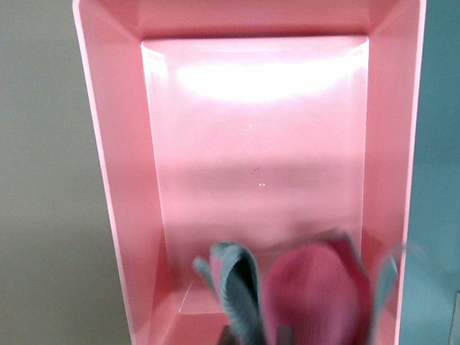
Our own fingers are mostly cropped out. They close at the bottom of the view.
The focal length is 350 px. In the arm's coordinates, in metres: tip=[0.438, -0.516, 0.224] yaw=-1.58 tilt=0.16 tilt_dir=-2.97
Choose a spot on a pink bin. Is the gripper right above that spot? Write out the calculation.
Pink bin: at (110, 179)
Going straight down, the gripper lands at: (259, 343)
Error right in the picture ≈ -0.118 m
Error up in the picture ≈ 0.056 m
Picture right, in the arm's axes = (cos(yaw), sin(yaw)) = (cos(-1.58), sin(-1.58)) = (-0.009, -1.000)
Picture up, in the arm's axes = (-sin(yaw), cos(yaw)) = (1.000, -0.009)
Move = error right · picture right + error up · picture up = -0.118 · (-0.009, -1.000) + 0.056 · (1.000, -0.009) = (0.057, 0.117) m
New position = tip + move = (0.438, -0.516) + (0.057, 0.117) = (0.495, -0.399) m
Length of the move = √(0.057² + 0.117²) = 0.130 m
Lined up (within 0.02 m)? 0.130 ≥ 0.02, so no
